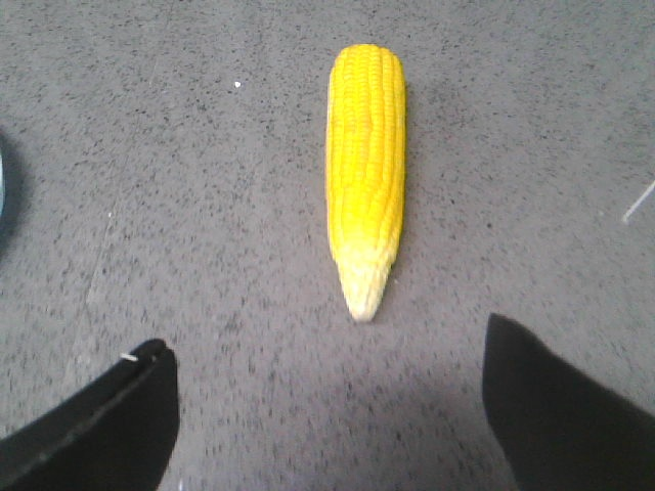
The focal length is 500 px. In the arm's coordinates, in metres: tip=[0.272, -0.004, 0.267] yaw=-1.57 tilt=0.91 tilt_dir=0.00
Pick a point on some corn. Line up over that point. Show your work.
Corn: at (364, 142)
Spot straight below the gripper: (336, 465)
Offset right in the picture: about 0.020 m
Offset up in the picture: about 0.162 m
Picture right, in the arm's axes = (cos(yaw), sin(yaw)) = (cos(-1.57), sin(-1.57)) = (0.001, -1.000)
Picture up, in the arm's axes = (-sin(yaw), cos(yaw)) = (1.000, 0.001)
Move = offset right * picture right + offset up * picture up = 0.020 * (0.001, -1.000) + 0.162 * (1.000, 0.001) = (0.162, -0.020) m
Goal = tip + move = (0.272, -0.004) + (0.162, -0.020) = (0.434, -0.024) m
Distance to move = sqrt(0.162^2 + (-0.020)^2) = 0.163 m
Lined up before moving (within 0.02 m)? 0.163 >= 0.02, so no
